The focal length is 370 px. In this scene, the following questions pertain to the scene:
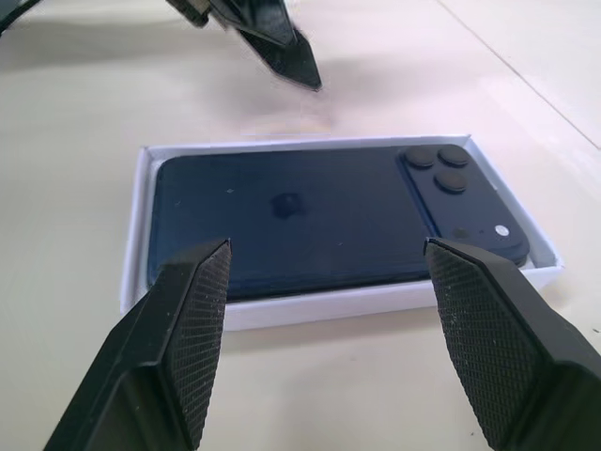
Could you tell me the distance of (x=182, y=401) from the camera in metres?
0.06

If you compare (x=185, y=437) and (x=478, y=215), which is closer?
(x=185, y=437)

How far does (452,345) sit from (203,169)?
0.437 feet

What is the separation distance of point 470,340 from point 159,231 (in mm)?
121

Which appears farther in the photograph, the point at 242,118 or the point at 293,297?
the point at 242,118

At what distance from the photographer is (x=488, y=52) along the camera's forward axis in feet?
1.07

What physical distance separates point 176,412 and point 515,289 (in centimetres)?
6.4

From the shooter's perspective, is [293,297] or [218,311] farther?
[293,297]

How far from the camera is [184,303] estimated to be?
6.6 cm

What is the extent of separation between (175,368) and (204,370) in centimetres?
1.5

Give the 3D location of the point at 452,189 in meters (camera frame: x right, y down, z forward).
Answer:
(0.077, -0.018, 0.181)

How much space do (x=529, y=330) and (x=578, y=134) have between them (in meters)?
0.27

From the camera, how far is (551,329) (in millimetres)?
60

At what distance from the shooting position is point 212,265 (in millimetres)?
84

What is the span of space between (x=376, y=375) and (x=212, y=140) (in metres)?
0.16

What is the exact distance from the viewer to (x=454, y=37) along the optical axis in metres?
0.34

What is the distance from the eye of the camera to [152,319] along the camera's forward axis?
63 millimetres

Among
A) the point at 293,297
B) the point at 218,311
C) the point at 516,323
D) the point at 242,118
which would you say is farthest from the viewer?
the point at 242,118

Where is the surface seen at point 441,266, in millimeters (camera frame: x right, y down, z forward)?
(37, 10, 93)

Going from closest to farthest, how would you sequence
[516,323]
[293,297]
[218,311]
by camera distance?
[516,323] < [218,311] < [293,297]

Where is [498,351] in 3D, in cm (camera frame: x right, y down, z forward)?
(3.7, 2.3, 6.6)

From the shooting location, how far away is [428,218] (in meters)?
0.17

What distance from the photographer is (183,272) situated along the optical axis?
0.239 ft
